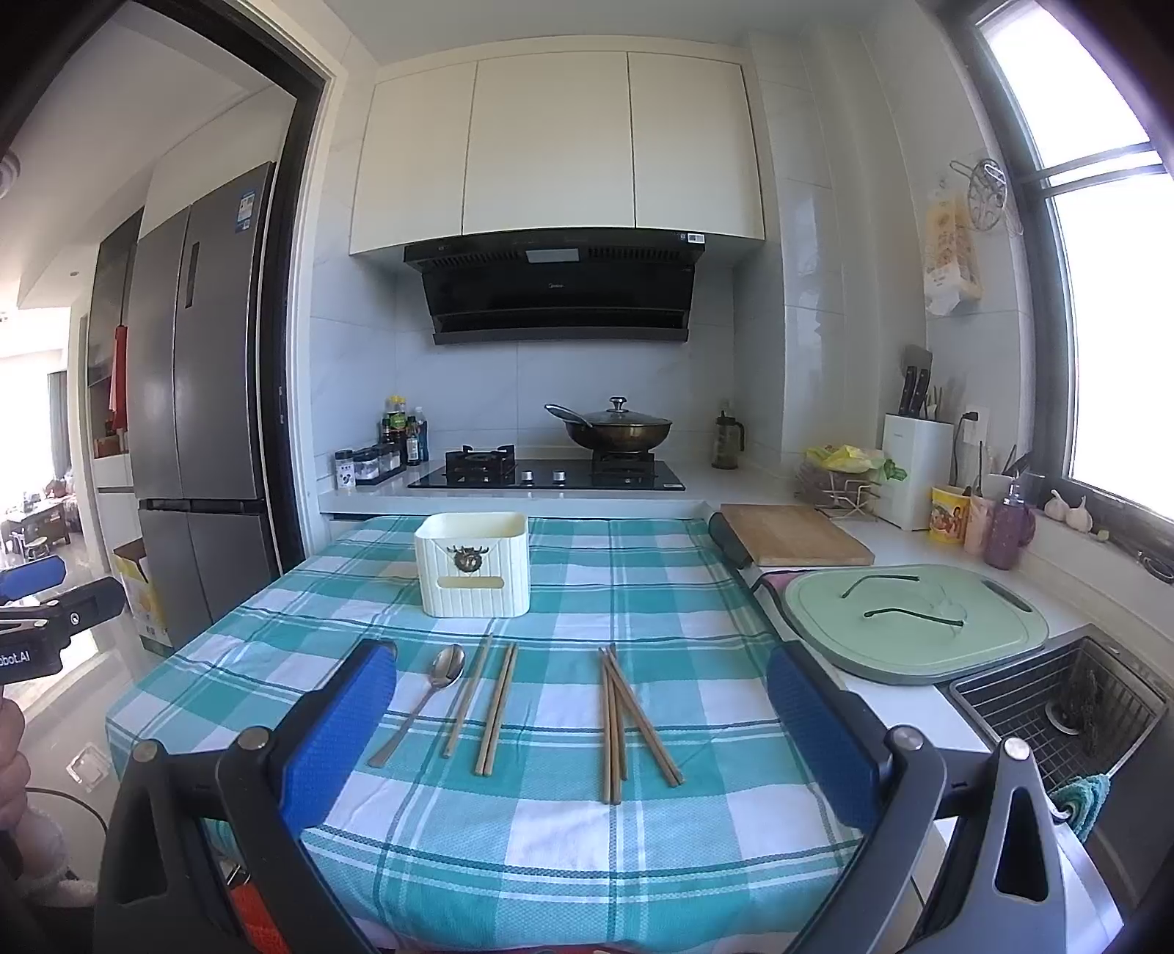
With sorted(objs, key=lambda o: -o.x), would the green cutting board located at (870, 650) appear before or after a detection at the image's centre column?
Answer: before
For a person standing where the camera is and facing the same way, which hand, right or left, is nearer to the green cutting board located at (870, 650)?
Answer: right
